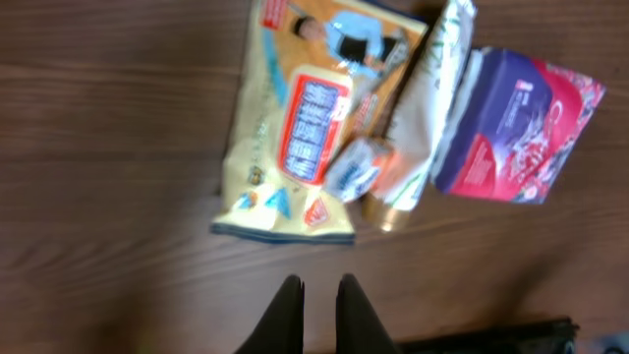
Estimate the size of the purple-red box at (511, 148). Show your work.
Physical span ≈ 12.8 cm
Edge pixels: (494, 200), (541, 61)
Span in the image = √((541 − 494)² + (200 − 61)²) = 147 px
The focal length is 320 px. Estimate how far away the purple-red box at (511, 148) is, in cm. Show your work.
Depth = focal length × physical span / span in the image = 320 × 12.8 / 147 = 27.9 cm
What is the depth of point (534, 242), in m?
0.422
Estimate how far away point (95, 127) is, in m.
0.265
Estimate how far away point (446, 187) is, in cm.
29.9
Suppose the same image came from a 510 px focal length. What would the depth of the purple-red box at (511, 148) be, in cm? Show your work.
Depth = focal length × physical span / span in the image = 510 × 12.8 / 147 = 44.4 cm
